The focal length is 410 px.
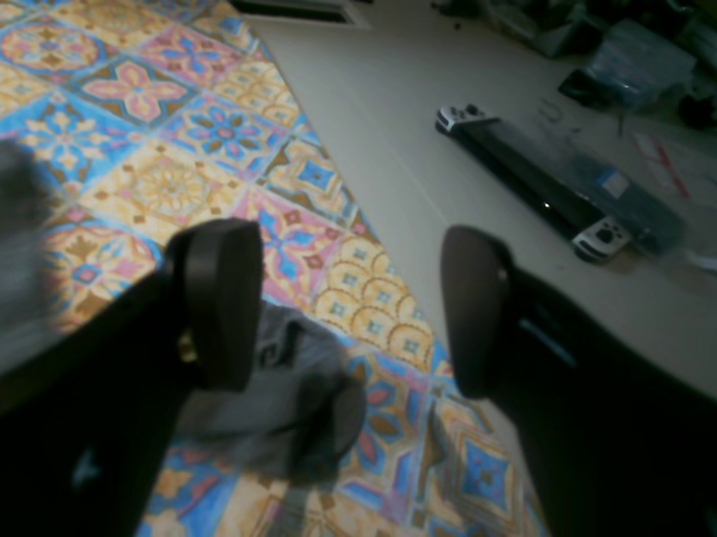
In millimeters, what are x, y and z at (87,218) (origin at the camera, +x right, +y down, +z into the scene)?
(-170, -32, 249)

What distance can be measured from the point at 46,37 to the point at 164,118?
130 mm

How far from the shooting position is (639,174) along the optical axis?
522 mm

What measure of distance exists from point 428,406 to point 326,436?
0.219 feet

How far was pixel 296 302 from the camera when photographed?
26.1cm

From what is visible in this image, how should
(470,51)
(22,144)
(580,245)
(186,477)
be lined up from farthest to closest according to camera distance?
1. (470,51)
2. (580,245)
3. (22,144)
4. (186,477)

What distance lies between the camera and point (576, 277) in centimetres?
36.6

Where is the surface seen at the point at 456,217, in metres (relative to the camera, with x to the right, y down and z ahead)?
(0.085, -0.045, 0.362)

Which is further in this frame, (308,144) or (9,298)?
(308,144)

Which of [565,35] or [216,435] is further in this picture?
[565,35]

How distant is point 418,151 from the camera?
40.3 centimetres

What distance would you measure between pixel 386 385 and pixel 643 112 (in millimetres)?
674

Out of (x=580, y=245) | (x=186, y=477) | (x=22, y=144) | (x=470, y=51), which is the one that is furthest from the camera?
(x=470, y=51)

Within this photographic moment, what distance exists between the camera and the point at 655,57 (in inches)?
27.03

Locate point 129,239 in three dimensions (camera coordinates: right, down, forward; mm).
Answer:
(-144, -18, 251)

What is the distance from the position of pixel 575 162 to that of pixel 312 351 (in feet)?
1.310

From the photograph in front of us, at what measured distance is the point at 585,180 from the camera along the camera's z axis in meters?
0.455

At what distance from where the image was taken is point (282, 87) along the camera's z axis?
0.393 meters

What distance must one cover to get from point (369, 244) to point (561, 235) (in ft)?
0.669

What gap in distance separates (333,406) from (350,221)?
0.146 metres

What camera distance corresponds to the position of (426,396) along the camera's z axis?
0.824ft

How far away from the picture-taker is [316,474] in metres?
0.205

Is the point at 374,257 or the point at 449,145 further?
the point at 449,145
